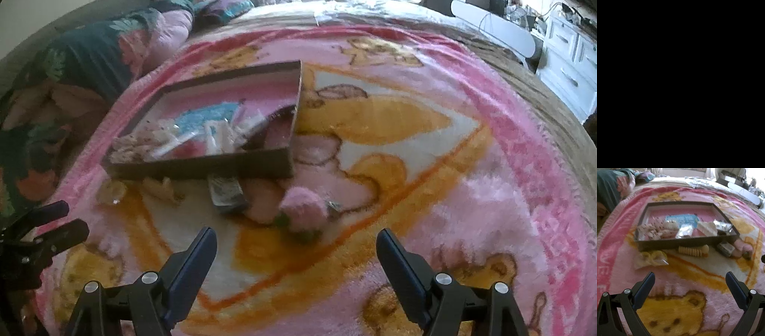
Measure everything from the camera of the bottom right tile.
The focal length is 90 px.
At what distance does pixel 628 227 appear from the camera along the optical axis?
27.5 centimetres

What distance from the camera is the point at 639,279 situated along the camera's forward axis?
0.17 meters

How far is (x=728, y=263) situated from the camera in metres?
0.20

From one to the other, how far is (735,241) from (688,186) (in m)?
0.76

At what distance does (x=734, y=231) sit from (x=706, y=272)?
0.17 metres

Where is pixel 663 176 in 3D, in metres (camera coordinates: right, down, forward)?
(-0.525, -1.961, 1.660)

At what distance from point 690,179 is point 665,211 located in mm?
1190

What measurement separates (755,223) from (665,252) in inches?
20.58

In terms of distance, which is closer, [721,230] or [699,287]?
[699,287]

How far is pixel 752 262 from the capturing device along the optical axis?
0.21 m

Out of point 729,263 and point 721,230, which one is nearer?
point 729,263

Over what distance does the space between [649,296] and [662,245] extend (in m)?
0.12

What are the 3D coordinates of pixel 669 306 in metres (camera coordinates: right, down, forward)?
(-0.023, 0.098, 0.138)

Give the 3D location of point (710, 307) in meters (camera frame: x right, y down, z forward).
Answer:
(0.052, 0.104, 0.135)

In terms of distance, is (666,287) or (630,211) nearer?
(666,287)

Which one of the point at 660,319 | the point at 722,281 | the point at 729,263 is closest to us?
the point at 660,319

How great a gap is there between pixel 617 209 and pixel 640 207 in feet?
0.40

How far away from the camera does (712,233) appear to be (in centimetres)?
23.1

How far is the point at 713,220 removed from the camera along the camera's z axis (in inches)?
12.42

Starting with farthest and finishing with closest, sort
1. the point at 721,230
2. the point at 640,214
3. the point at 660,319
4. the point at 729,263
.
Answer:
the point at 640,214 → the point at 721,230 → the point at 729,263 → the point at 660,319

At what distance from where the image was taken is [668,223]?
24.8cm

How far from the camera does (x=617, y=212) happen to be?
31.4 centimetres

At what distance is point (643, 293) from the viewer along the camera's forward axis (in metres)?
0.08
